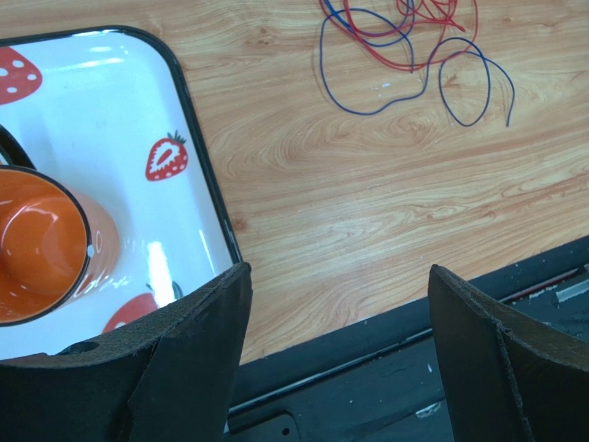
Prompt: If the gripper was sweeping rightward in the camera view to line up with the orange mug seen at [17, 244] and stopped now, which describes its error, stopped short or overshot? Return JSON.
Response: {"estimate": "overshot"}

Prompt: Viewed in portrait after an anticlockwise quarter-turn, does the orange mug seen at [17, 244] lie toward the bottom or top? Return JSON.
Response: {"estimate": "bottom"}

